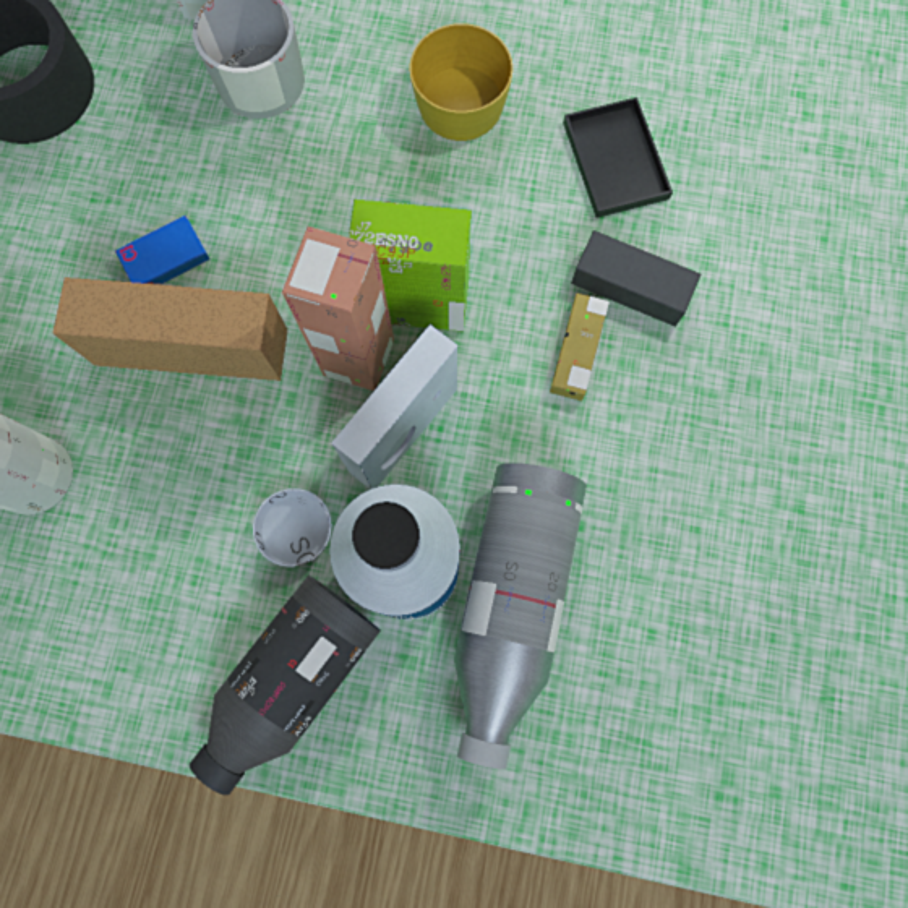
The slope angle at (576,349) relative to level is 0 deg.
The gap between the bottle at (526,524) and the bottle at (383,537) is 0.3in.
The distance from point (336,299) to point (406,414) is 3.3in.
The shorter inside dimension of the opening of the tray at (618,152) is 2.1in.
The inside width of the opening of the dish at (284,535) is 1.9in.
